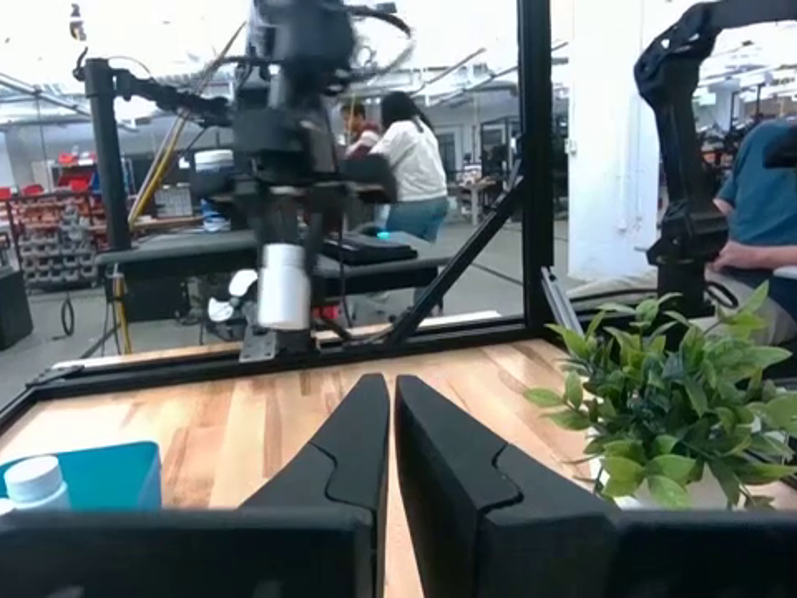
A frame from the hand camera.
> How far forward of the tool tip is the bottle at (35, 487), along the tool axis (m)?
0.217m
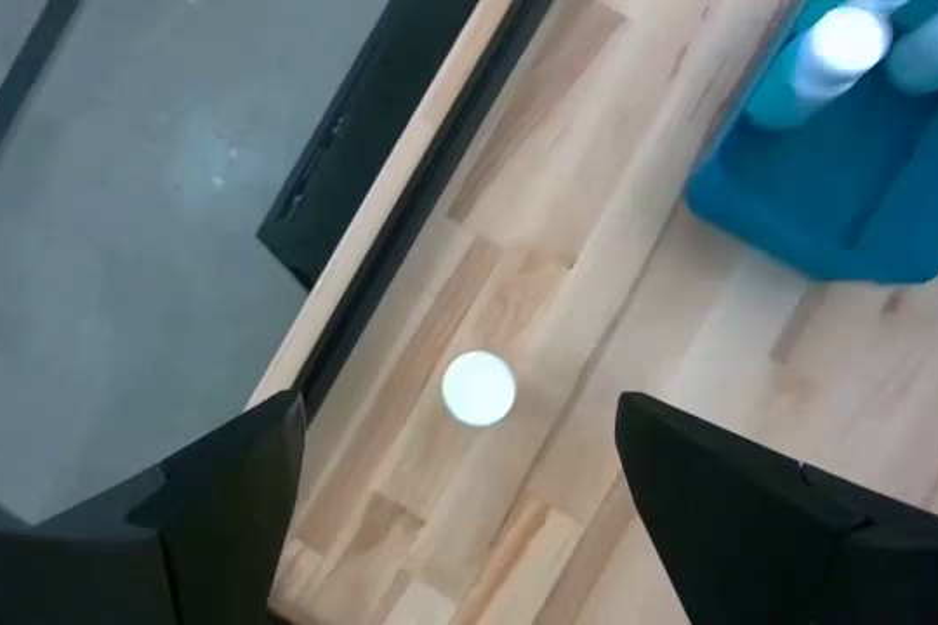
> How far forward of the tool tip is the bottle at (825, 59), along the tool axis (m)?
0.217m
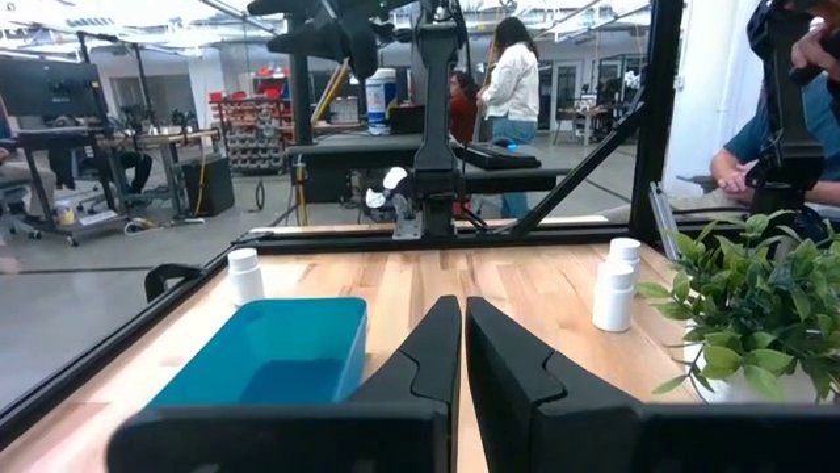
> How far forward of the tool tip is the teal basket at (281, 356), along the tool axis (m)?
0.294m
